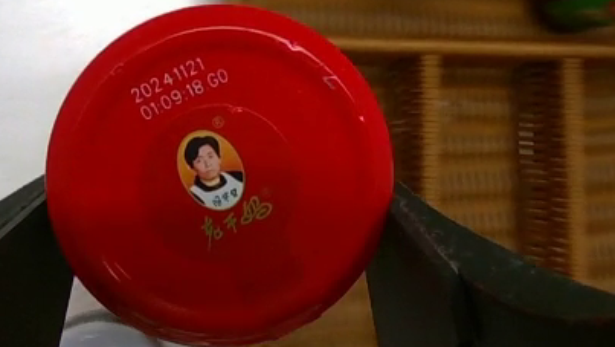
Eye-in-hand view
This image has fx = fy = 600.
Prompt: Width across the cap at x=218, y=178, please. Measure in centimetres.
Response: 6.5 cm

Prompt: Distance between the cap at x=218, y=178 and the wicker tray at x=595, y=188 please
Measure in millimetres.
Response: 360 mm

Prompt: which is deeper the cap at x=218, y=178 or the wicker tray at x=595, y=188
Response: The wicker tray

